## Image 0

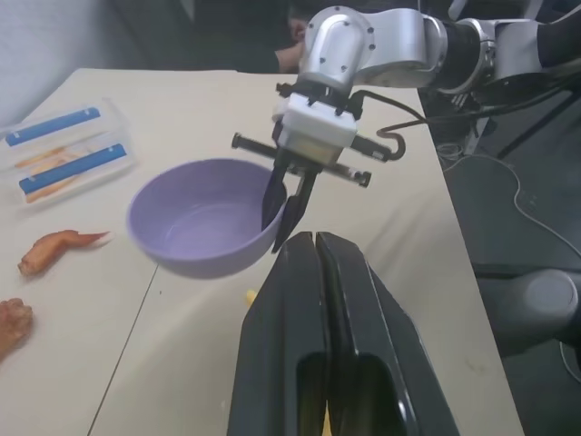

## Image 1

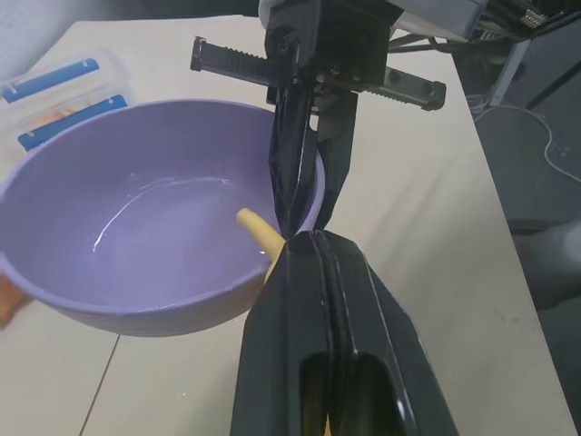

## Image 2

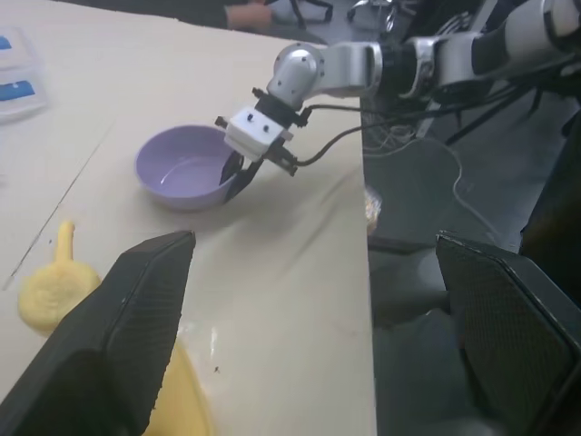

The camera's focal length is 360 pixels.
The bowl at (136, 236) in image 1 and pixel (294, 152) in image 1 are 10 centimeters apart.
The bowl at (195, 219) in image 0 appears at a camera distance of 33 centimeters.
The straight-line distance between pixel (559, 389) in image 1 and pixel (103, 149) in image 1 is 37 centimeters.
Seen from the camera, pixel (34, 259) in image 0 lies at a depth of 43 centimeters.
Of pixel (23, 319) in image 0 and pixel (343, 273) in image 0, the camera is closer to pixel (343, 273) in image 0.
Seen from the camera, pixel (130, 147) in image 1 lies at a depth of 19 centimeters.
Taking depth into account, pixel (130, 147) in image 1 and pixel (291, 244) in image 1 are 15 centimeters apart.
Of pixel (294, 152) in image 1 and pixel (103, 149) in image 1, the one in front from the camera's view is pixel (294, 152) in image 1.
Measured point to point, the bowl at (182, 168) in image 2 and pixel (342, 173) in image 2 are 22 centimeters apart.
